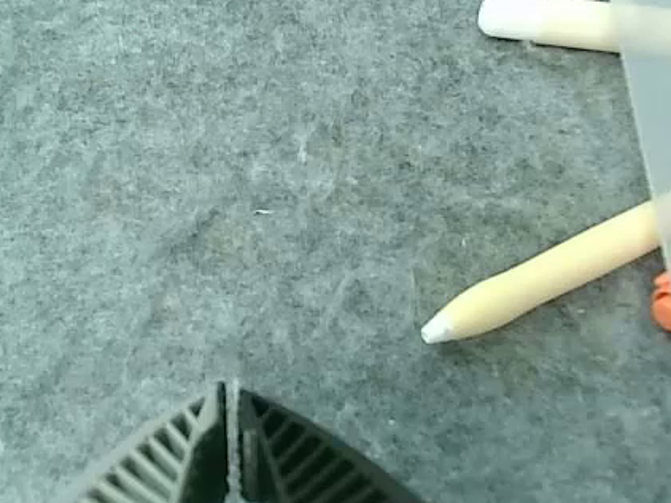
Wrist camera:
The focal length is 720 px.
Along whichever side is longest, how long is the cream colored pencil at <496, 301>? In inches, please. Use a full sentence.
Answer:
The longest measurement of the cream colored pencil at <496, 301> is around 2.4 inches.
